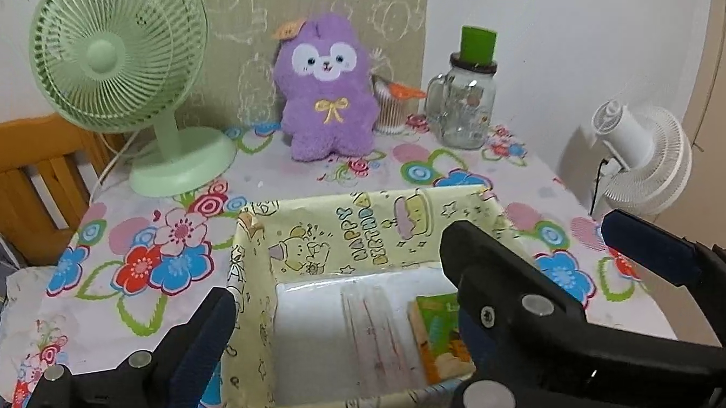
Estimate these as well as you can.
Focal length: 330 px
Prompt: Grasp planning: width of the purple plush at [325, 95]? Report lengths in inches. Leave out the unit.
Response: 5

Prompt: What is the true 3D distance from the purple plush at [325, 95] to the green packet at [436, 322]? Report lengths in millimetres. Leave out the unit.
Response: 324

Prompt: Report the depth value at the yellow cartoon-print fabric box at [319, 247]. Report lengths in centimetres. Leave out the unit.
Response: 27

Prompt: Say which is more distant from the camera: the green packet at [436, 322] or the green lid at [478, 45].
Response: green lid

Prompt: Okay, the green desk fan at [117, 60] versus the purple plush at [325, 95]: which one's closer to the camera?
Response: green desk fan

